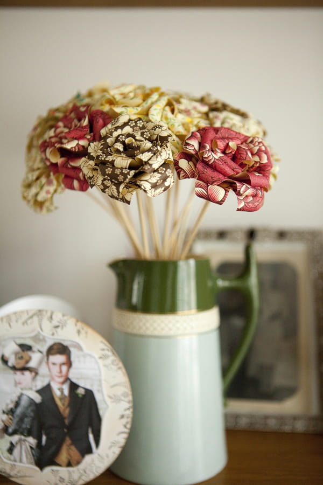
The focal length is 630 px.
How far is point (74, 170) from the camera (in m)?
0.567
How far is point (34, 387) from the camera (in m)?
0.588
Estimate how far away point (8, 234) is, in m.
0.782
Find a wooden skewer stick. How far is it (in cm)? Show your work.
Location: (181, 222)
Edges: (169, 255), (194, 185)
Apparent size = √((194 - 169)² + (255 - 185)²) = 74 px
True size ≈ 7.5 cm
Distance = focal length · true size / apparent size = 630 · 7.5 / 74 = 63.9 cm
